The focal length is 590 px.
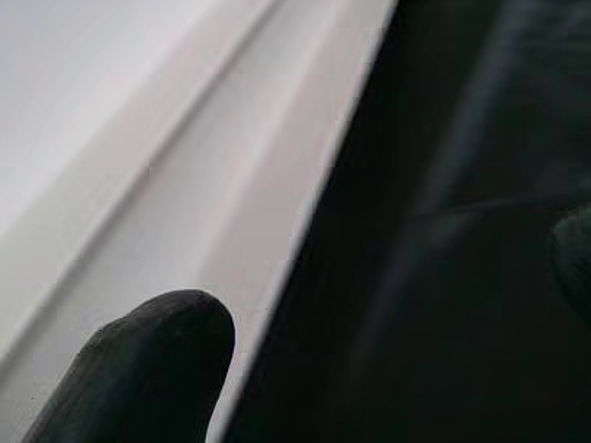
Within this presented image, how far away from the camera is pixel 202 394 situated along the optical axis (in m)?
0.092

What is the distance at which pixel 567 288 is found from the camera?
92mm

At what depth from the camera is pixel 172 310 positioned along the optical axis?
8.7 cm

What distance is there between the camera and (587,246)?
0.283 feet

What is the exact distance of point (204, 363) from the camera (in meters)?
0.092

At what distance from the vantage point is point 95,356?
0.076m

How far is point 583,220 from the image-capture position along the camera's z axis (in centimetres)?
8.8

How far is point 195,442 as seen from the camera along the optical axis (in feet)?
0.289
